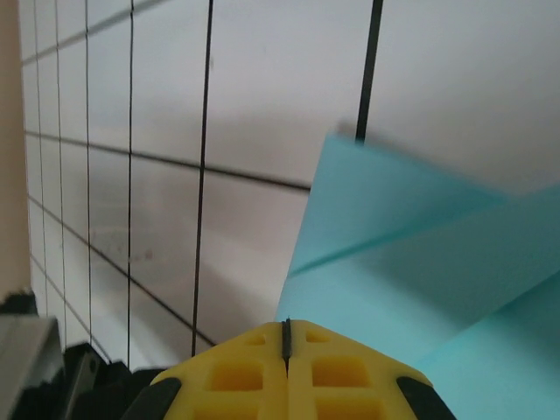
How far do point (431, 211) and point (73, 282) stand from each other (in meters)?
0.420

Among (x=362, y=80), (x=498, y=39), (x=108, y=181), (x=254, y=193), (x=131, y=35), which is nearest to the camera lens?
(x=498, y=39)

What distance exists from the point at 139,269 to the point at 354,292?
19.3cm

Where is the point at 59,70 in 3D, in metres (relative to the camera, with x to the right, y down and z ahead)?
(-0.246, -0.160, 0.382)

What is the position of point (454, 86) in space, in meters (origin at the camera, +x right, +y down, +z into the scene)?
(0.051, -0.037, 0.100)

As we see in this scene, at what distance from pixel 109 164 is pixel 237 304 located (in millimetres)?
190

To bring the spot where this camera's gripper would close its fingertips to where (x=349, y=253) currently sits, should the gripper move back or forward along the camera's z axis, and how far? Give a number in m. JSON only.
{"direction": "forward", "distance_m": 0.036}

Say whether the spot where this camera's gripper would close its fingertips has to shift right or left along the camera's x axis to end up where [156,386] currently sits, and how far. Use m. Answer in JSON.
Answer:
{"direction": "left", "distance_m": 0.024}

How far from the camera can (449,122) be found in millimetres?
102

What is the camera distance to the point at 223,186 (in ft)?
0.598

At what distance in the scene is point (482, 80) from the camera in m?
0.095

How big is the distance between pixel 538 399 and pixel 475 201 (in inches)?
2.15

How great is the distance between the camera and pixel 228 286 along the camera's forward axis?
0.186m

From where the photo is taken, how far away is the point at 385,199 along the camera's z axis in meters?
0.118

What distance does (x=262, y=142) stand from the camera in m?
0.159

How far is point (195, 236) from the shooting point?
20.5cm

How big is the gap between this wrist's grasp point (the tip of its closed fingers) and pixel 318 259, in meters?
0.052

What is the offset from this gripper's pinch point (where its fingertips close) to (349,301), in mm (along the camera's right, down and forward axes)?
(25, -1, 39)

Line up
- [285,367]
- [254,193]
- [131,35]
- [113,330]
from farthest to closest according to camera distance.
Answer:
[113,330] → [131,35] → [254,193] → [285,367]

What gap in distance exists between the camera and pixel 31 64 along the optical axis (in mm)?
471

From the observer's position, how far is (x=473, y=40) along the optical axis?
9.6cm

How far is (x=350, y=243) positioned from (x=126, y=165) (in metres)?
0.209

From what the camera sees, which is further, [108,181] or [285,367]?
[108,181]

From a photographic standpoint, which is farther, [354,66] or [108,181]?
[108,181]

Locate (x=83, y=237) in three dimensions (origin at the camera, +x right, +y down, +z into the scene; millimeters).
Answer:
(-207, 25, 362)

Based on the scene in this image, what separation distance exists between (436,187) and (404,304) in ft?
0.132

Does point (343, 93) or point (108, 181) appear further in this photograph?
point (108, 181)
